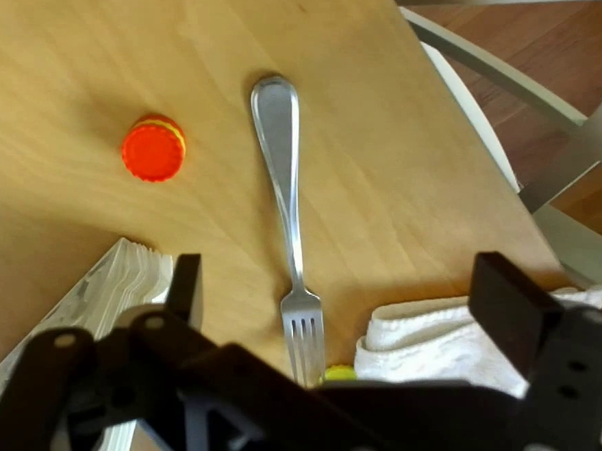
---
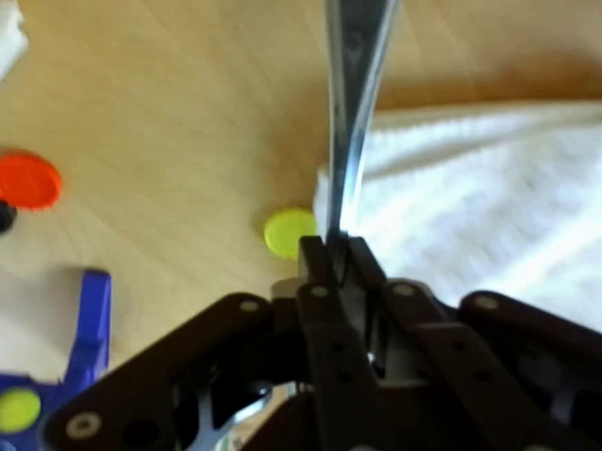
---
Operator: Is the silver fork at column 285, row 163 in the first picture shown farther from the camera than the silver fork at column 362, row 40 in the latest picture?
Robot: Yes.
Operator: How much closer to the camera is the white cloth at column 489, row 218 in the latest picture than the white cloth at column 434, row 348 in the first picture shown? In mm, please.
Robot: 97 mm.
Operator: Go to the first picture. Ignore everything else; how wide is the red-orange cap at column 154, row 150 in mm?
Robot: 33 mm.
